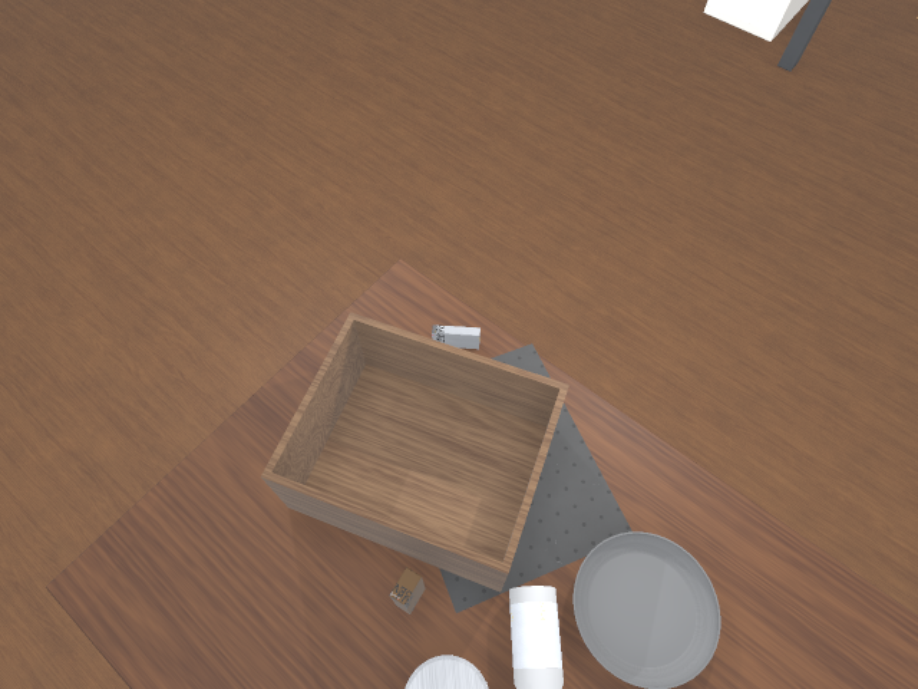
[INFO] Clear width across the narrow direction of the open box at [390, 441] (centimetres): 18.8
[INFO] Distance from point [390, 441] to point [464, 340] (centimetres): 15.8
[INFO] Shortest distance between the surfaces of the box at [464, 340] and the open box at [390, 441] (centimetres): 5.0
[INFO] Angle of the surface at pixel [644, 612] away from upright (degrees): 90
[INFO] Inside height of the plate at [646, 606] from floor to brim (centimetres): 1.7
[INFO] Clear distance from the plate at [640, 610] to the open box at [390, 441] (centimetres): 7.0
